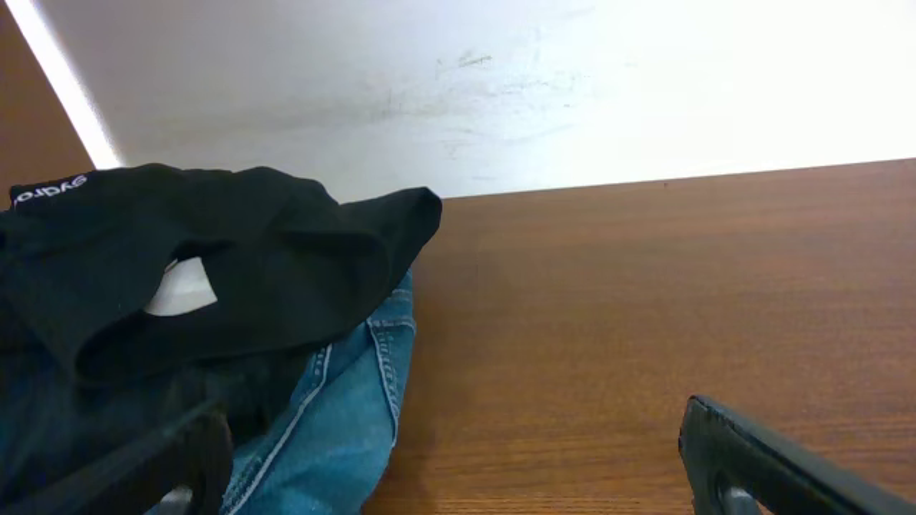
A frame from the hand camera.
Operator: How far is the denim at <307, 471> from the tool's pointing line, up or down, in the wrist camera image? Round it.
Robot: down by 12 cm
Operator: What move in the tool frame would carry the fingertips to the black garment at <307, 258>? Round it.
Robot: left by 8 cm, down by 4 cm, forward by 16 cm
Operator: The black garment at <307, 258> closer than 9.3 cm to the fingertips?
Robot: no
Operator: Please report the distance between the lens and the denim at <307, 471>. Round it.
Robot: 22 cm
